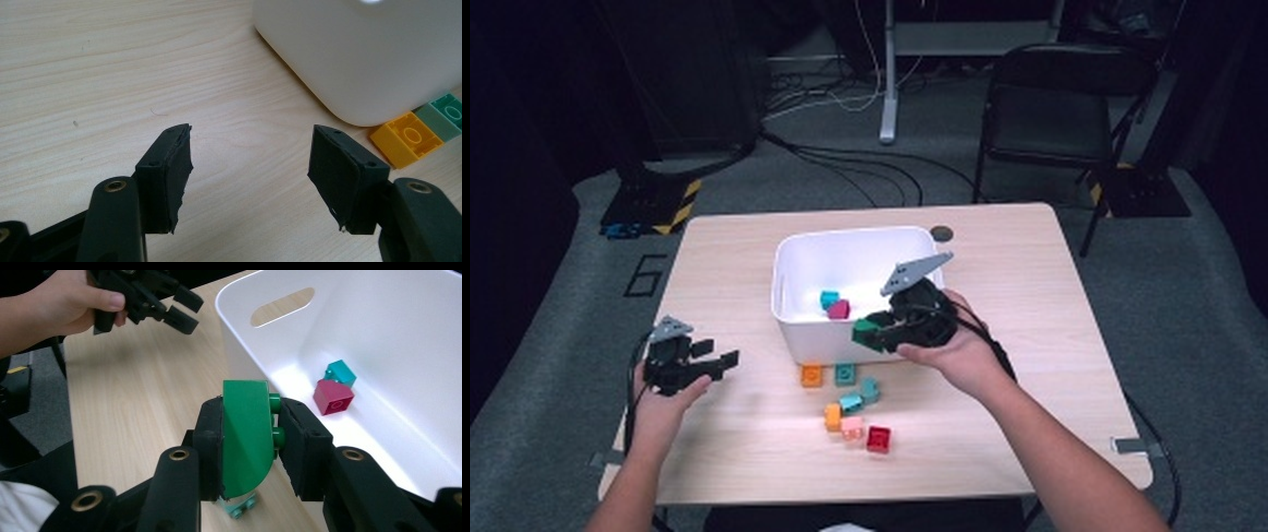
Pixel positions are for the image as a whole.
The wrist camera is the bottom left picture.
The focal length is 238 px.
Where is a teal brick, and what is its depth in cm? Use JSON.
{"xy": [341, 372], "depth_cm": 28.0}
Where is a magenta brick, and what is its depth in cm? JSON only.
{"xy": [332, 397], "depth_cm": 26.6}
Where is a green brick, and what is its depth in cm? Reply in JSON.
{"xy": [246, 436], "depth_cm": 9.3}
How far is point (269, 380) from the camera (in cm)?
14.7
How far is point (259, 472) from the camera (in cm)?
8.9
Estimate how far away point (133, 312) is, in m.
0.277
